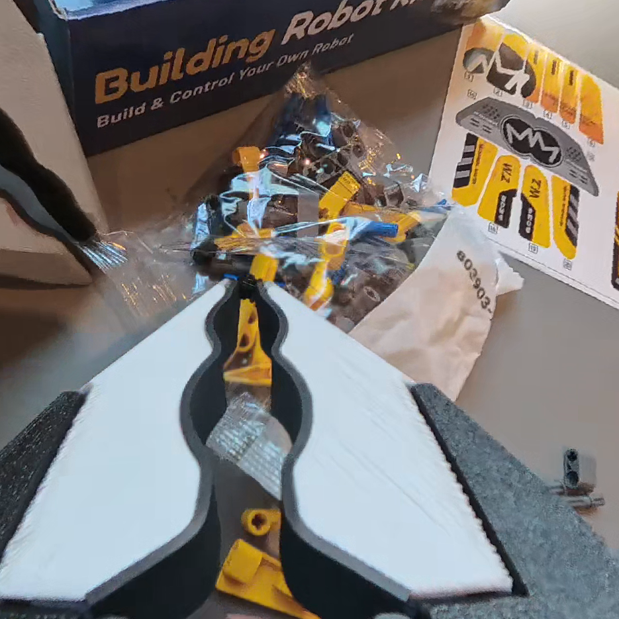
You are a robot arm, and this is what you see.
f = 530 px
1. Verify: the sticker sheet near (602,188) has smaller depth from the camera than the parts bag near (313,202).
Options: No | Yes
No
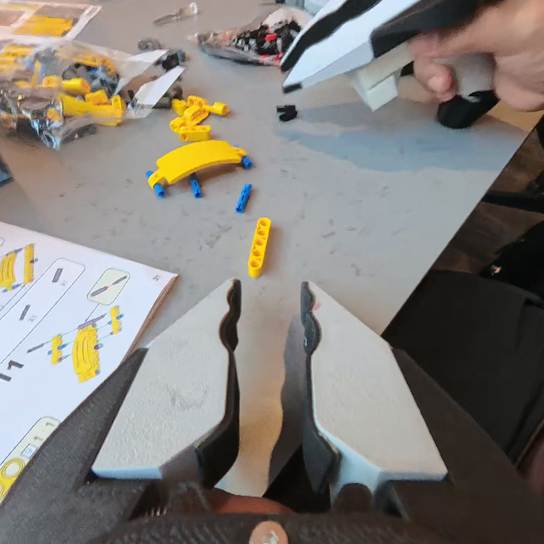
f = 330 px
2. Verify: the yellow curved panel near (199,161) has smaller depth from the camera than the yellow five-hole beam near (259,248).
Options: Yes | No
No
